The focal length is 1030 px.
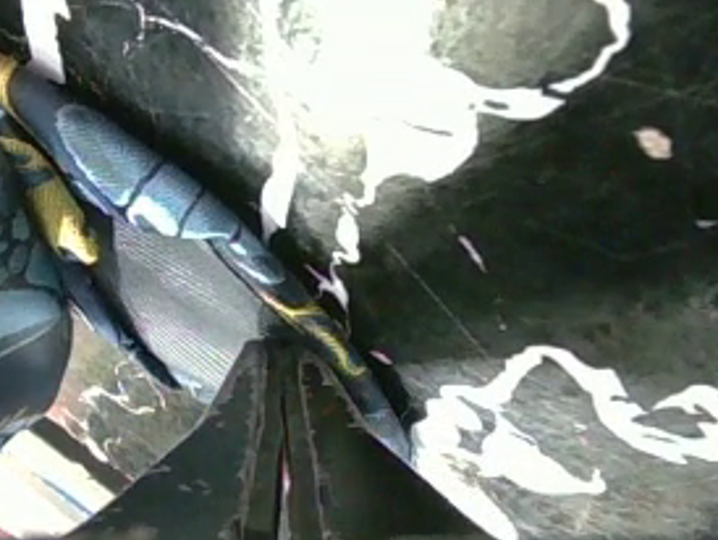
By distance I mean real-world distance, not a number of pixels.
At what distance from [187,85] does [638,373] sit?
56 mm

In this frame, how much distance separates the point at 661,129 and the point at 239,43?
0.042 meters

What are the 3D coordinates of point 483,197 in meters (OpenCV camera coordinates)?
(0.011, -0.007, 0.095)

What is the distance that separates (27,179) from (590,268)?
8.2cm

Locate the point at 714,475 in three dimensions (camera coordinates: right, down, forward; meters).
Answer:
(0.037, 0.021, 0.110)

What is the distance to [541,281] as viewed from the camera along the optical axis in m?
0.101

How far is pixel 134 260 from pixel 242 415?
0.039 meters

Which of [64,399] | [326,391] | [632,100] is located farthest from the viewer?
[64,399]

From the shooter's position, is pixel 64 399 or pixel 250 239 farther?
pixel 64 399

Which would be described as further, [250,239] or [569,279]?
[250,239]

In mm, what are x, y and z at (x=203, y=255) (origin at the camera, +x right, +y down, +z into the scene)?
(-20, -2, 131)

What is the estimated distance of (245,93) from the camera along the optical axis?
0.105 m

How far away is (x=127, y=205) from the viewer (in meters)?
0.126

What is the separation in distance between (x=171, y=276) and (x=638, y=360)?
65 millimetres

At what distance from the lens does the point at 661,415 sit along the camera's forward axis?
0.108 meters

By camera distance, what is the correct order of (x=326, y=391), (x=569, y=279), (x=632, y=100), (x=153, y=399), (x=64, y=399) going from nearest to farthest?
(x=632, y=100) < (x=569, y=279) < (x=326, y=391) < (x=153, y=399) < (x=64, y=399)

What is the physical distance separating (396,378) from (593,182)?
60 millimetres

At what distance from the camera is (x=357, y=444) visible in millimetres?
104

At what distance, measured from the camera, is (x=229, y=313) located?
0.139 meters

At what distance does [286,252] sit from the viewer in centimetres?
12.8

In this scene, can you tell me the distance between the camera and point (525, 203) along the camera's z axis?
0.304 ft

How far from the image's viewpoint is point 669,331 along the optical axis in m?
0.095
